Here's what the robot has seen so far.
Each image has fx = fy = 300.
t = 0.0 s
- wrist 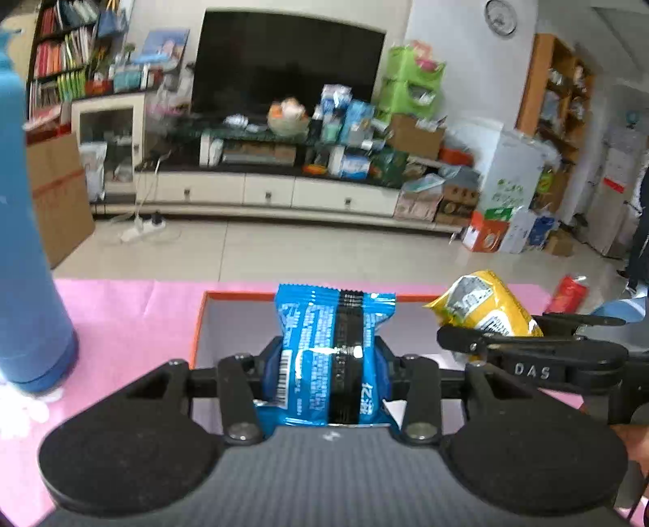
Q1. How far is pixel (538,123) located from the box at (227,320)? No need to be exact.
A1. 9 ft

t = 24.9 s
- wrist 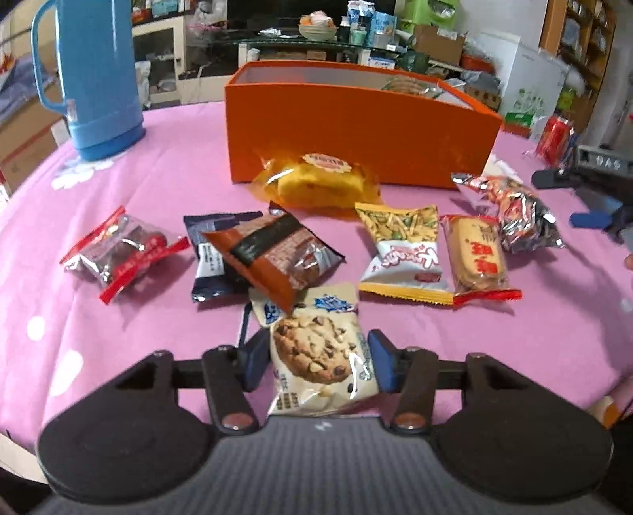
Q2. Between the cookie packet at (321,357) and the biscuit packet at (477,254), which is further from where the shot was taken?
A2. the biscuit packet

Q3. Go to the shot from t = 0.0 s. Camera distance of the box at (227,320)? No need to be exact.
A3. 1 ft

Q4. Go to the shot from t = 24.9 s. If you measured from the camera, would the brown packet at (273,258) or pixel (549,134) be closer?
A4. the brown packet at (273,258)

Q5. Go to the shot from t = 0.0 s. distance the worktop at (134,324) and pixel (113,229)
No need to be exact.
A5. 4 ft

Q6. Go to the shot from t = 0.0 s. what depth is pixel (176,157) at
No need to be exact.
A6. 4 ft

